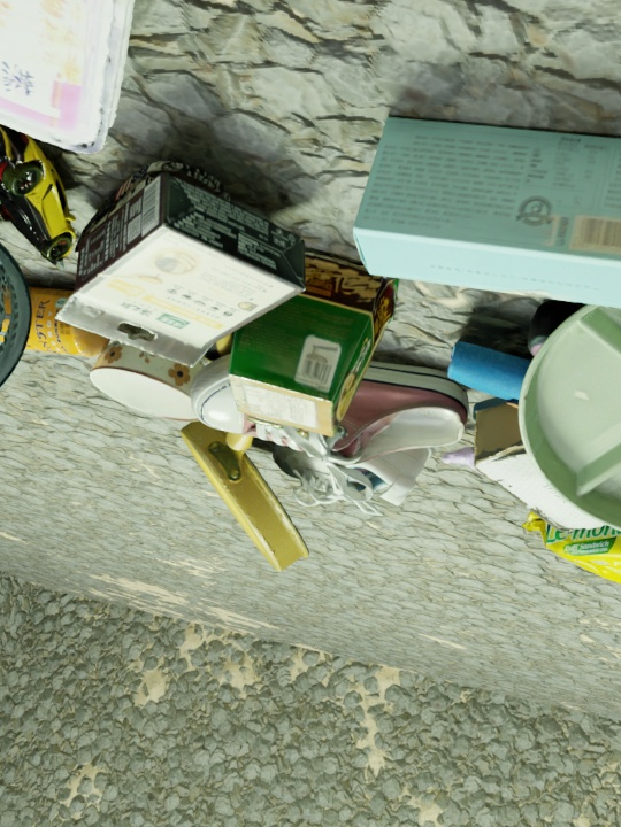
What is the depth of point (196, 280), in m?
0.666
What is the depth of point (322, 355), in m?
0.729
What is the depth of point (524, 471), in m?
0.873
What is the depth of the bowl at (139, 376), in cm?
98.9
